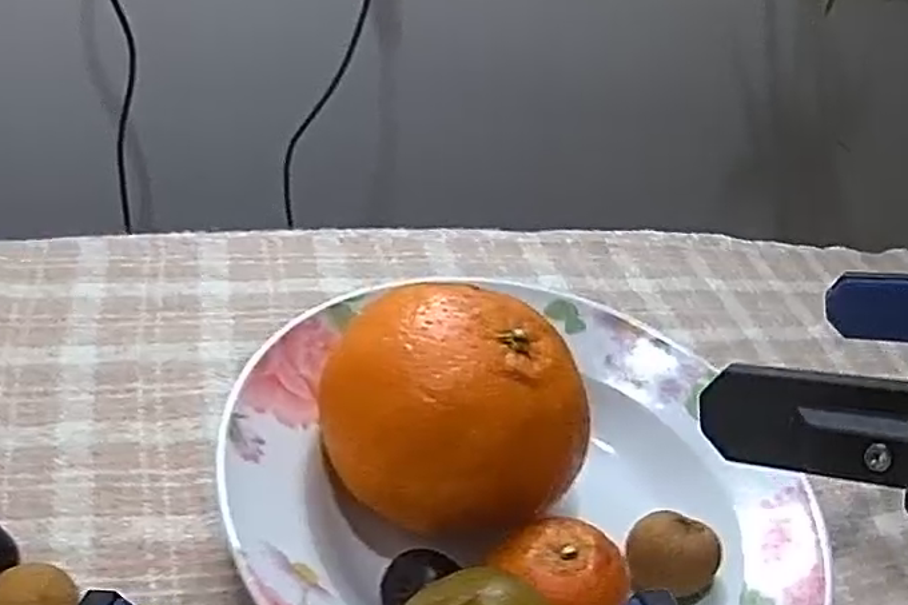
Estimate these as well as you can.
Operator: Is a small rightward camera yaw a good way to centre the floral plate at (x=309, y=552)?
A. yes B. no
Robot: B
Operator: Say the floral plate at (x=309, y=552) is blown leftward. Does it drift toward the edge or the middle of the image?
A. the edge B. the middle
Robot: A
